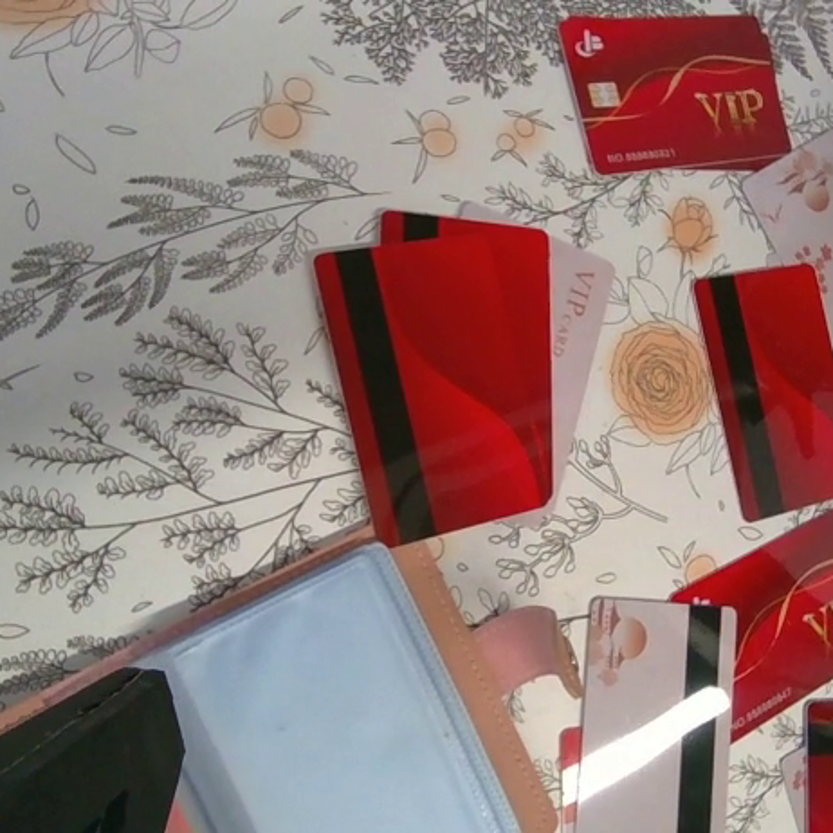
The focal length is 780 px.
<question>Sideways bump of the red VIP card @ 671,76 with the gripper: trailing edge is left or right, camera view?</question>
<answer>Left</answer>
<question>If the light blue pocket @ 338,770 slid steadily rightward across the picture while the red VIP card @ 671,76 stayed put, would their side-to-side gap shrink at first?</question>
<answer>Yes</answer>
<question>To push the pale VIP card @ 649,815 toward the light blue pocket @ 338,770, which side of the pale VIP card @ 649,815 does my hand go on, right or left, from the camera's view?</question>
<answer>Right</answer>
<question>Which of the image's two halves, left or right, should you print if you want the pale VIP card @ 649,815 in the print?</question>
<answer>Right</answer>
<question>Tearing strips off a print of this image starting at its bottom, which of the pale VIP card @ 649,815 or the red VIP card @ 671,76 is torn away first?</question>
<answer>The pale VIP card</answer>
